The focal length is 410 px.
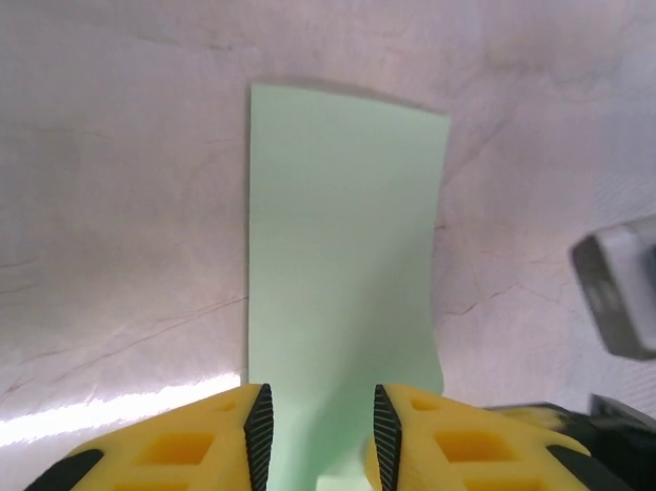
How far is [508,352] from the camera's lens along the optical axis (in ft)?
0.841

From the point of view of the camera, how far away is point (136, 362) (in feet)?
0.405

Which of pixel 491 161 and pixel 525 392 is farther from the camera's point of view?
pixel 525 392

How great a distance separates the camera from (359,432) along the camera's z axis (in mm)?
187

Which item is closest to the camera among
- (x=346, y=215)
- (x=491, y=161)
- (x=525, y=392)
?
(x=346, y=215)

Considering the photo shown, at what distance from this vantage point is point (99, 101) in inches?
4.22

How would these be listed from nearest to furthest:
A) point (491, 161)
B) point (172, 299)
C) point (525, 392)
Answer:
1. point (172, 299)
2. point (491, 161)
3. point (525, 392)

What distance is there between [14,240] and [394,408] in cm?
9.9

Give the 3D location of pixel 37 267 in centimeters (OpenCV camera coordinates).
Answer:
(-7.5, 0.6, 10.5)

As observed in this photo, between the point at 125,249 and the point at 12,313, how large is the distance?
31 mm

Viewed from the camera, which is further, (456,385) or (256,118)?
(456,385)

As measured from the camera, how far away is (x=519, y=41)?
0.694 ft

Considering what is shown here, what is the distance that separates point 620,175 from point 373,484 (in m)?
0.300

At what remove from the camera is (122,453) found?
61 millimetres

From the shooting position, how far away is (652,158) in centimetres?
34.7

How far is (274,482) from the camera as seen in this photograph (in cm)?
16.3

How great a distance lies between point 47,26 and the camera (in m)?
0.098

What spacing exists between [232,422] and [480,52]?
195 mm

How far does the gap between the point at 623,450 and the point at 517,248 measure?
0.146m

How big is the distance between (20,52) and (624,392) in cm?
51.5

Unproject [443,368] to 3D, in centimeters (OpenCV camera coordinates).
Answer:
(6.1, 6.5, 21.8)

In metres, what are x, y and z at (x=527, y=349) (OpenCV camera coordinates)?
(0.130, 0.068, 0.270)

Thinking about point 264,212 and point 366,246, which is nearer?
point 264,212
